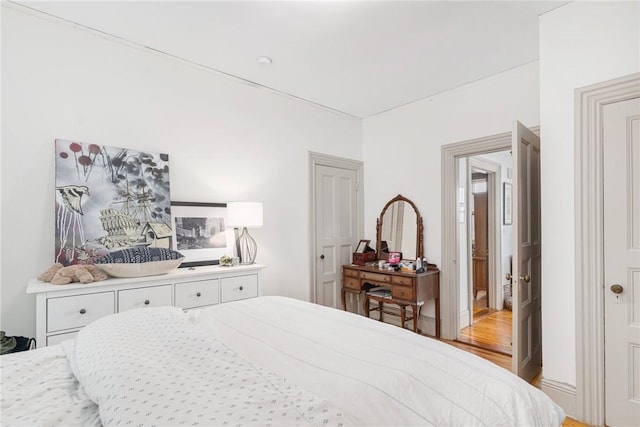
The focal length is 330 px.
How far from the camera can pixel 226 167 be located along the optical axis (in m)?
3.12

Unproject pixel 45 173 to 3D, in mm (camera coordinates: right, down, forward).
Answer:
(-1863, -272, 2207)

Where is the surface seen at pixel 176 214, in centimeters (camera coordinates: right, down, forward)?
(-122, 1, 276)

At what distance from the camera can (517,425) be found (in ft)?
3.18

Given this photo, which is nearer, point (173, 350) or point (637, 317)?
point (173, 350)

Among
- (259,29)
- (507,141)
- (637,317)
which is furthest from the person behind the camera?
(507,141)

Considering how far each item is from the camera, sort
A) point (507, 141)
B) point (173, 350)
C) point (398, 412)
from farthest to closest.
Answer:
point (507, 141)
point (173, 350)
point (398, 412)

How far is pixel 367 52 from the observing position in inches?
108

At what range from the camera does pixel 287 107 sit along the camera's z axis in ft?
12.0

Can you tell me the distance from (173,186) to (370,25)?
6.64 feet

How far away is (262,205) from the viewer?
3248 millimetres

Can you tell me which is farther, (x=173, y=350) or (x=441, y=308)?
(x=441, y=308)

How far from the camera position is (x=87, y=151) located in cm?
235

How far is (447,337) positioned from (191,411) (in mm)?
3447

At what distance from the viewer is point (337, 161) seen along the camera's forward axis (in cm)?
413

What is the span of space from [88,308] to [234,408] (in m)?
1.72

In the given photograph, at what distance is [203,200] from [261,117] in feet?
3.59

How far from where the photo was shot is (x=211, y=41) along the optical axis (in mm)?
2547

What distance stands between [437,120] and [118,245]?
3.32 meters

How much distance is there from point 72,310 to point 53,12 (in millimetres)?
1987

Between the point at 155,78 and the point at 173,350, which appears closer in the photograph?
the point at 173,350

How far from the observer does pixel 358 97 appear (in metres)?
3.71

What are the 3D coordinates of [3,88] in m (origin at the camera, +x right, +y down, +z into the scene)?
(-2.03, -0.80, 2.09)
